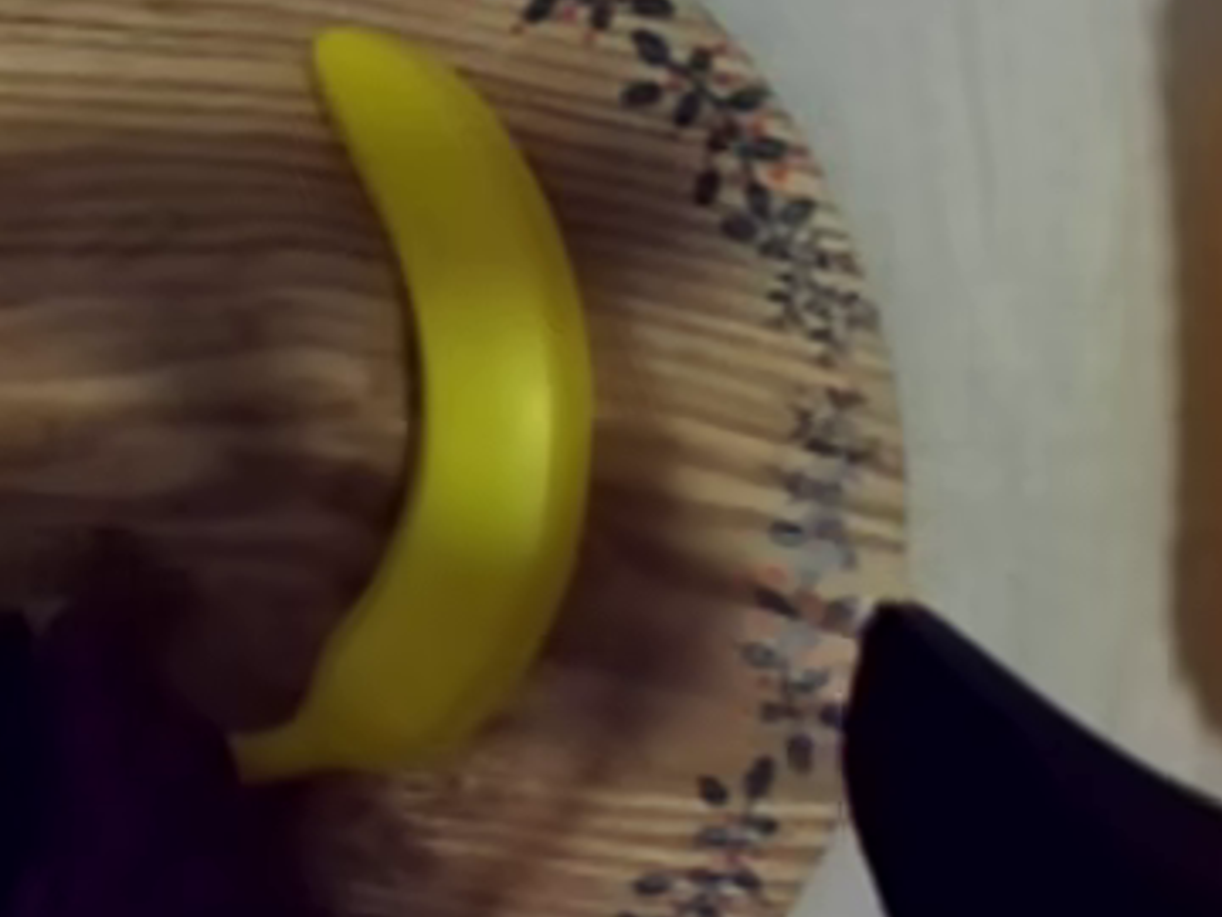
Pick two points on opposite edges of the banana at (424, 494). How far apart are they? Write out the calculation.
True size: about 12.7 cm
Edge pixels: (393, 768), (471, 86)
Size in pixels = sqrt((471 - 393)^2 + (768 - 86)^2) = 686 px
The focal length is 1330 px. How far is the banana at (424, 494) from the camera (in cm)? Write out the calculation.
Distance = focal length * true size / size in pixels = 1330 * 12.7 / 686 = 24.6 cm
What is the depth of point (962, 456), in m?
0.267
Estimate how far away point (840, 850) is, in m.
0.264
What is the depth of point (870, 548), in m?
0.254
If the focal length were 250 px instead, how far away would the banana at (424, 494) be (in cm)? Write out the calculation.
Distance = focal length * true size / size in pixels = 250 * 12.7 / 686 = 4.6 cm
